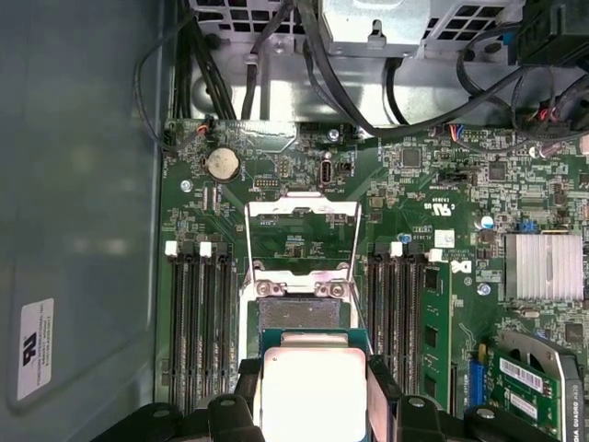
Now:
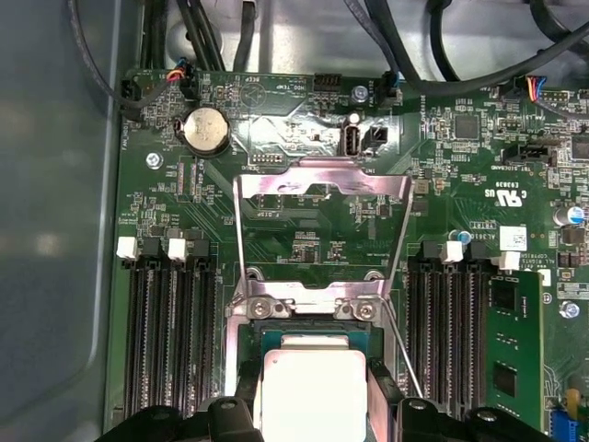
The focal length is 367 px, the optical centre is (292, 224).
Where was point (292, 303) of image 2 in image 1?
[285, 285]
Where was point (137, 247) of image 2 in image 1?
[177, 247]
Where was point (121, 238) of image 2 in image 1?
[167, 242]
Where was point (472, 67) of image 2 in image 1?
[418, 110]
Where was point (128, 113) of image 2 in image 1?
[167, 153]
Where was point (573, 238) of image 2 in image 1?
[487, 238]
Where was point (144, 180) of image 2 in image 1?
[179, 199]
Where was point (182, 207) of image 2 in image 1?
[207, 218]
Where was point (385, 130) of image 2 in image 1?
[350, 163]
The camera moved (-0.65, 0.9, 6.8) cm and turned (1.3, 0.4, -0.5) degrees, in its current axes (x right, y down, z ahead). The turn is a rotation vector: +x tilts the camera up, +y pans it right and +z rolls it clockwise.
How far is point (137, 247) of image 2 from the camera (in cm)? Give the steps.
In image 1: (177, 247)
Lens distortion: small
With the camera's turn undone = (177, 247) rotated by (-1.3, -0.4, 0.5) degrees = (174, 254)
Disparity in x = 174 - 137 = 37 px
Pixels from centre = 174 - 292 = -118 px
Depth = (focal length · move right - pixels from centre · move ahead) / disparity = (367 · (-0.65) - (-118) · 6.8) / 37 = (-238.55 - (-802.4)) / 37 = 563.85 / 37 = 15.2 cm
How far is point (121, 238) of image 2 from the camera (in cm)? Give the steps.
In image 1: (167, 242)
Lens distortion: small
With the camera's turn undone = (167, 242) rotated by (-1.3, -0.4, 0.5) degrees = (164, 249)
Disparity in x = 164 - 121 = 43 px
Pixels from centre = 164 - 292 = -128 px
Depth = (focal length · move right - pixels from centre · move ahead) / disparity = (367 · (-0.65) - (-128) · 6.8) / 43 = (-238.55 - (-870.4)) / 43 = 631.85 / 43 = 14.7 cm
